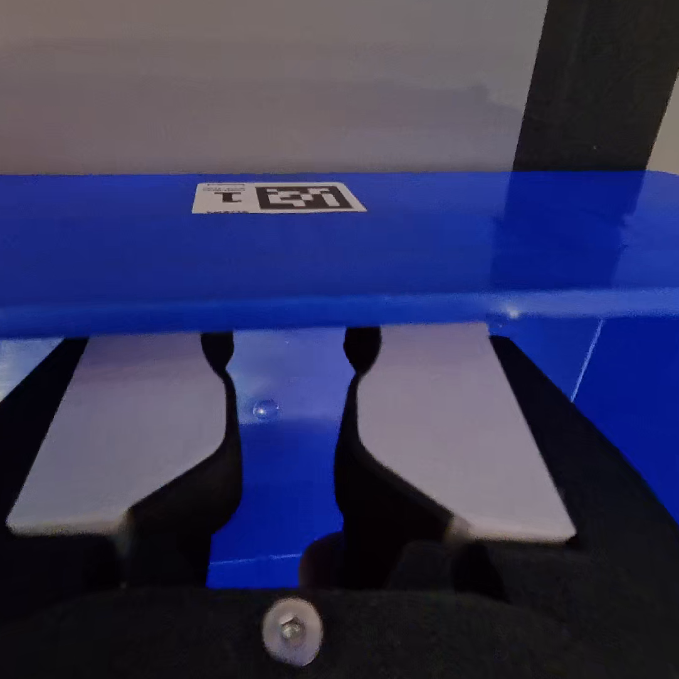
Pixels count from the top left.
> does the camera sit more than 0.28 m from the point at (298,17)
no
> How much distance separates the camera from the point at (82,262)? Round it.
7 cm.
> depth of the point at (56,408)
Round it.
I'd say 7 cm.
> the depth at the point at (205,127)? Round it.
It's roughly 14 cm from the lens.
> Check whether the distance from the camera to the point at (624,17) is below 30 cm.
yes
